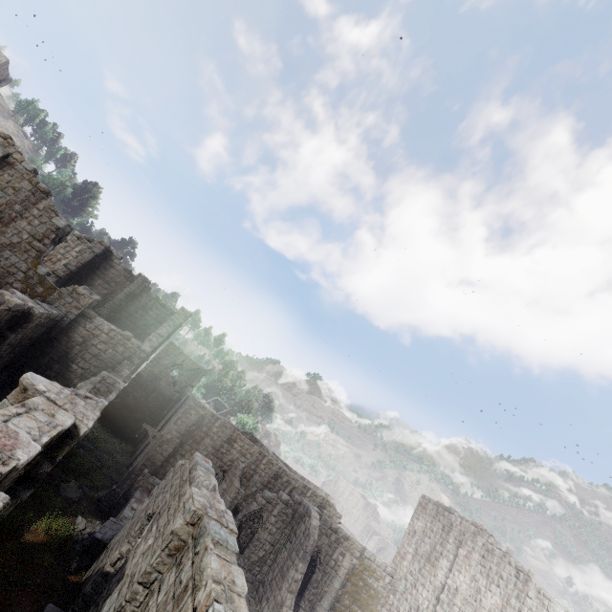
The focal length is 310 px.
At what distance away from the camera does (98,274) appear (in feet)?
91.7

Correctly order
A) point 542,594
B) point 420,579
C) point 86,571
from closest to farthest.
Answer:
point 86,571 → point 542,594 → point 420,579

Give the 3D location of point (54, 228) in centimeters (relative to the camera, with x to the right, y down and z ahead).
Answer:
(-1585, -490, 1925)

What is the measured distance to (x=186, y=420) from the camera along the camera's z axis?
23.1m

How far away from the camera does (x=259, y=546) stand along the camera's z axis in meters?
20.3

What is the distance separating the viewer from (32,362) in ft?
59.1

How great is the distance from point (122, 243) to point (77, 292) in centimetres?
6138

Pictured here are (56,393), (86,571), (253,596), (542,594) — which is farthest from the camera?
(253,596)

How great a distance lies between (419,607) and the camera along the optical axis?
68.8 ft

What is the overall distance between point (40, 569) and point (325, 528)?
54.9 feet

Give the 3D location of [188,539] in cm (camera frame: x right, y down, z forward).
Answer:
(-258, 515, 675)

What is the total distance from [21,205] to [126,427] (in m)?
24.4

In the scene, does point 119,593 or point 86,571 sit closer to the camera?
point 119,593

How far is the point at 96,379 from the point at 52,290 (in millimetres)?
7800

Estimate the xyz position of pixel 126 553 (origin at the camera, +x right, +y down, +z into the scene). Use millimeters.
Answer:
(-6367, 8779, 10867)

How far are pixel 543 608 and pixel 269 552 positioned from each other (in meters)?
15.7

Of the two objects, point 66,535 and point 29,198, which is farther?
point 29,198

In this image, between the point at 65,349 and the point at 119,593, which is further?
the point at 65,349

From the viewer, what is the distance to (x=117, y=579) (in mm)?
8812

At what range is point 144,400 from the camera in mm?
34375

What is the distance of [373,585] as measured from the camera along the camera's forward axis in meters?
22.5

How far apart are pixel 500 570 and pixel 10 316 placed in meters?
29.8

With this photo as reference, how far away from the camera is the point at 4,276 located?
58.9 feet
